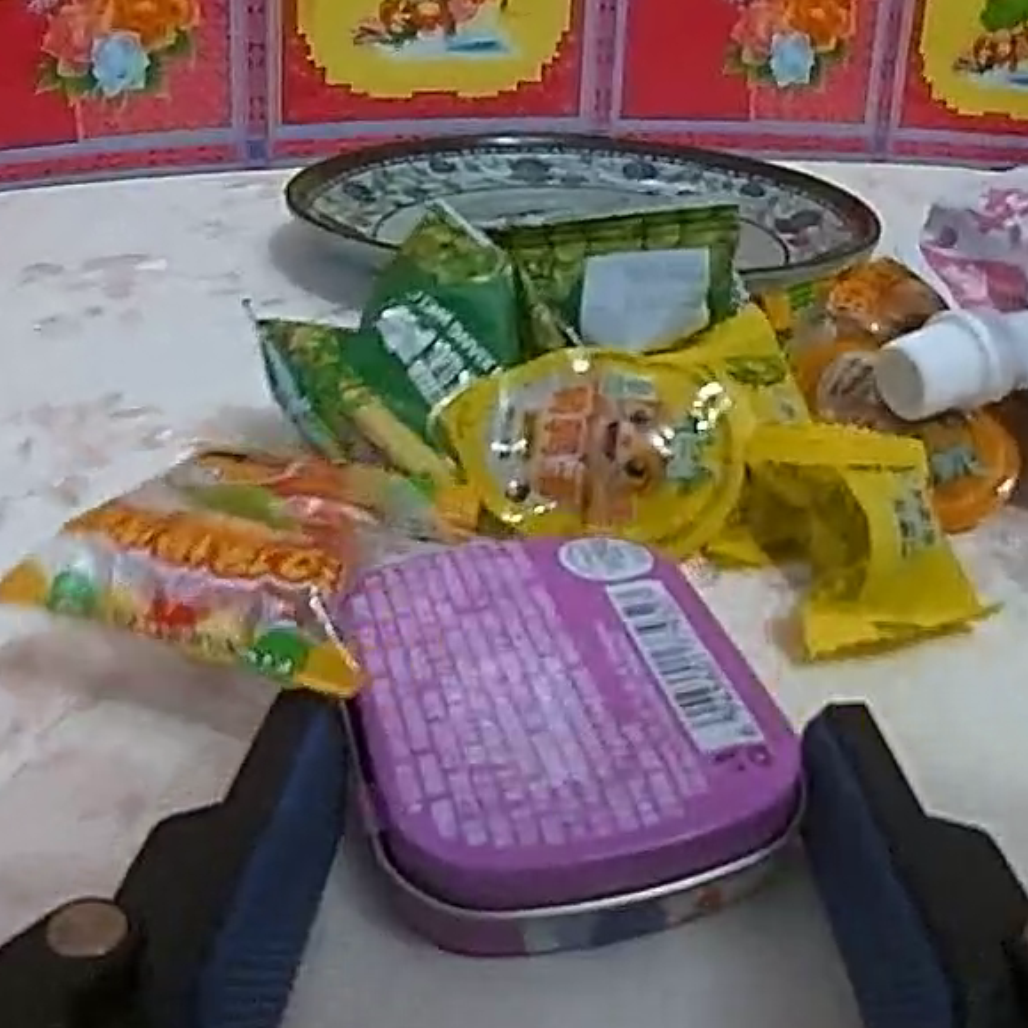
- Jaw opening for the purple tin near (565,723) (inches)? Format: JSON
- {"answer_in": 1.8}
